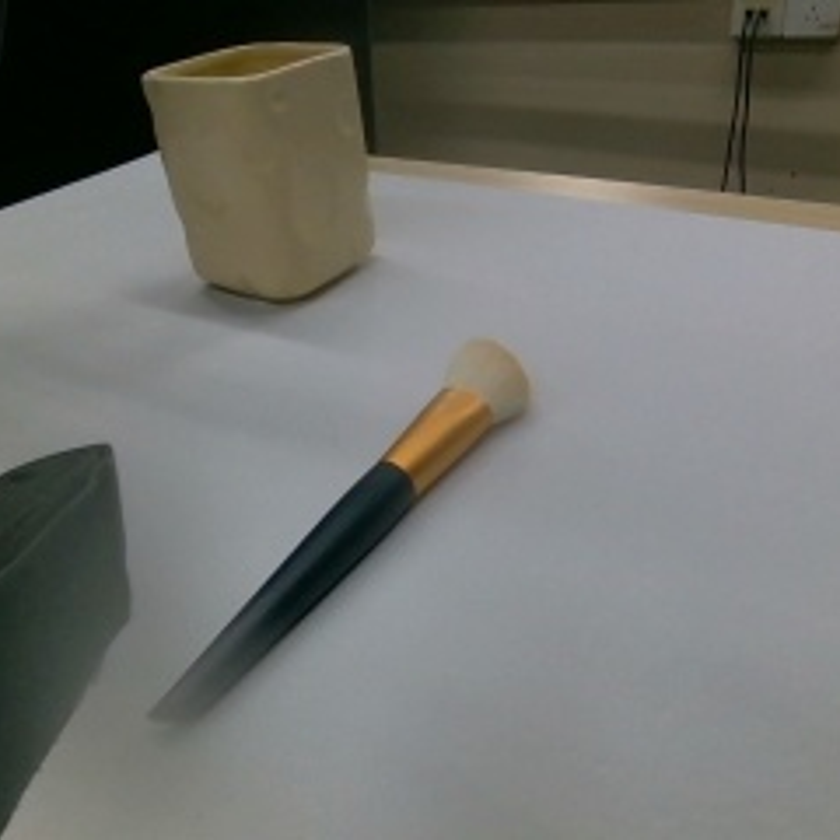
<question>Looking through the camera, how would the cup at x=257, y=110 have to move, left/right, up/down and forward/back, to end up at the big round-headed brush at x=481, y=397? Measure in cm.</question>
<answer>right: 9.2 cm, down: 12.6 cm, back: 5.7 cm</answer>
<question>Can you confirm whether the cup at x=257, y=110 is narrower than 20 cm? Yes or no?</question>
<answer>yes</answer>
